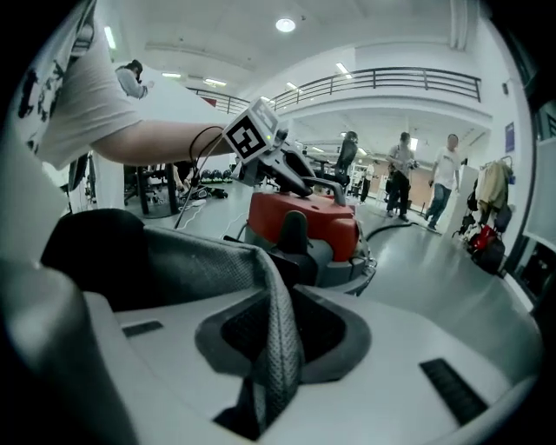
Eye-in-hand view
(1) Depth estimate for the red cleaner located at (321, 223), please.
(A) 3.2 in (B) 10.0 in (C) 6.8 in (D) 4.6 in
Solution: C
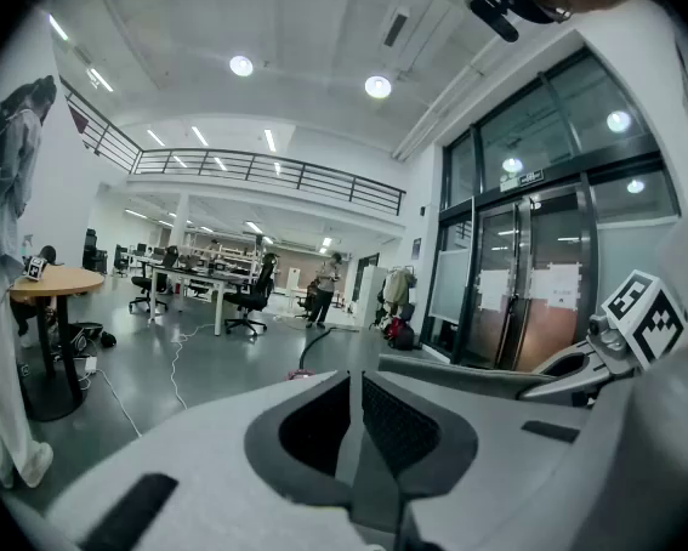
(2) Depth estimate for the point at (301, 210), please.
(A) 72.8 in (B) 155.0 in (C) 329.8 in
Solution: B
